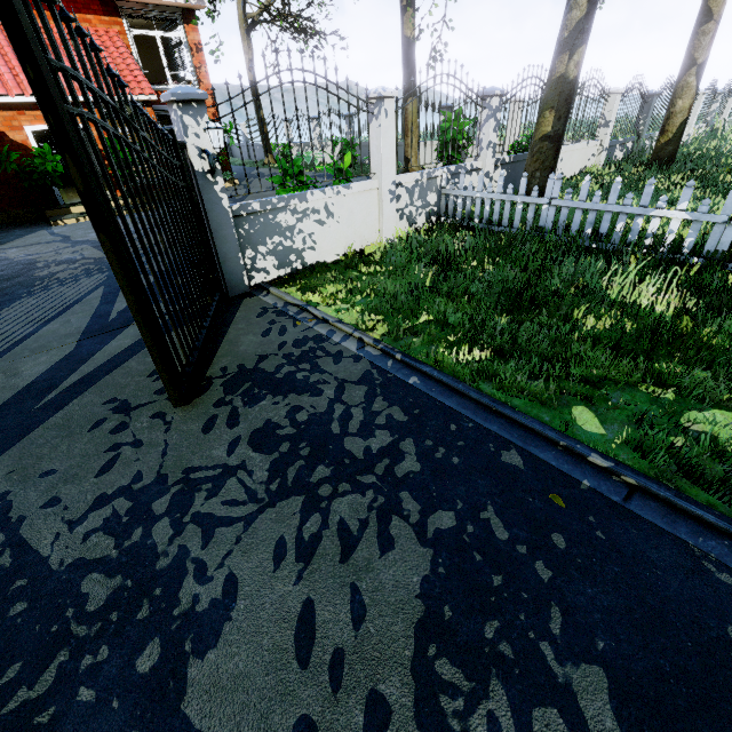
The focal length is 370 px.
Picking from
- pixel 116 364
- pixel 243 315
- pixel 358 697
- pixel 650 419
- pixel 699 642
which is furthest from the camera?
pixel 243 315

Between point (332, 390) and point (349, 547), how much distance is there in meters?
1.60

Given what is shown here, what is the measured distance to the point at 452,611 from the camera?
1.91 meters

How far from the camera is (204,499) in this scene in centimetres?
257

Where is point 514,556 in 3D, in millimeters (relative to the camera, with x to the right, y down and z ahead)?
(862, 1109, 2131)

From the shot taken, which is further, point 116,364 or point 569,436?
point 116,364

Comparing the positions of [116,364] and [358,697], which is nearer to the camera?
[358,697]

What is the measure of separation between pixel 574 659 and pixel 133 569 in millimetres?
2418

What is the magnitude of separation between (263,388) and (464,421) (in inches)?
76.7

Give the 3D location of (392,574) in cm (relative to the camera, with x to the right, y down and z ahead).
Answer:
(15, 119, 208)

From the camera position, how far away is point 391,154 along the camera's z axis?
6.66m

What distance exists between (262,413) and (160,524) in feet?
3.82

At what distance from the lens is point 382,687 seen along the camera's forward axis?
1.67m

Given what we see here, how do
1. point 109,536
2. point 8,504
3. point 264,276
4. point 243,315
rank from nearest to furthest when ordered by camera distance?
point 109,536
point 8,504
point 243,315
point 264,276

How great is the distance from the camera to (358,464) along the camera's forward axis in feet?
9.05

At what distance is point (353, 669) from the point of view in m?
1.73

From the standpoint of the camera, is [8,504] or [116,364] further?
[116,364]

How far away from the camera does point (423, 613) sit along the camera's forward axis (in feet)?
6.26

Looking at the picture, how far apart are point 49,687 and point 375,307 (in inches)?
171

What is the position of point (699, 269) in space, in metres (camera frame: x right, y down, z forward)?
(4.78, -1.38, 5.24)

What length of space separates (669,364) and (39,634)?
517 centimetres

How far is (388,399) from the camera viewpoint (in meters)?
3.40

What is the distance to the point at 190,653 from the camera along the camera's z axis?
1.81 metres
